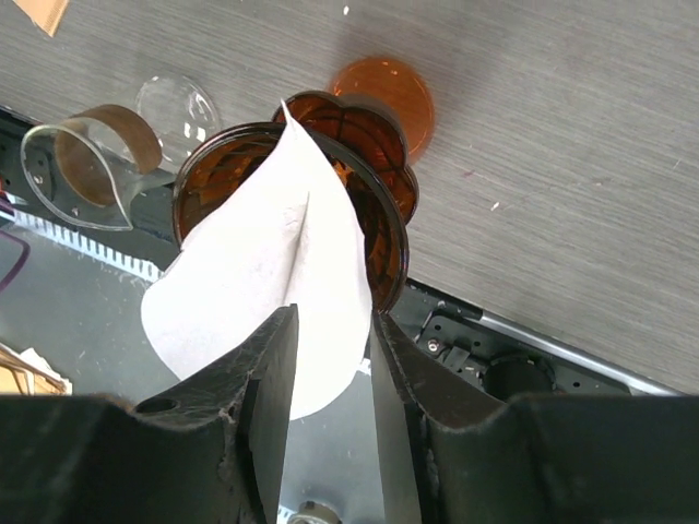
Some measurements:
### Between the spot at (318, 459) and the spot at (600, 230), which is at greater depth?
the spot at (318, 459)

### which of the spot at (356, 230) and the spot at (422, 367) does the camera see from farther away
the spot at (356, 230)

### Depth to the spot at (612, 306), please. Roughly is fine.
about 41cm

